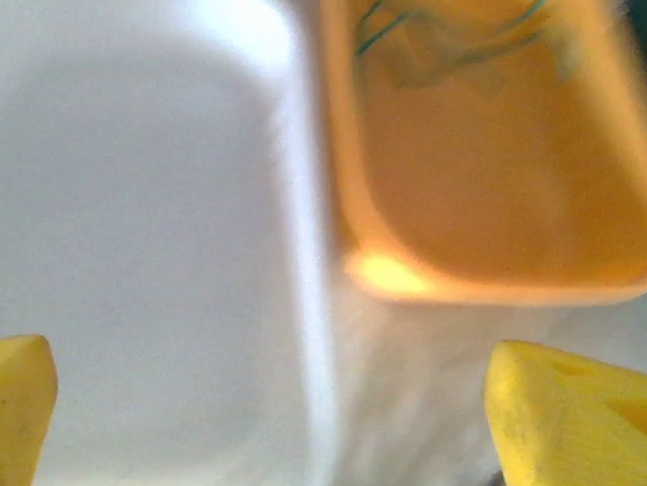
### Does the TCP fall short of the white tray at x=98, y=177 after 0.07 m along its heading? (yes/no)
yes

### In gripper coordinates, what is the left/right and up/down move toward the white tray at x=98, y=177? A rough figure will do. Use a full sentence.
To line the gripper up with the white tray at x=98, y=177 in its own frame, it should move 0.09 m to the left and 0.05 m down.

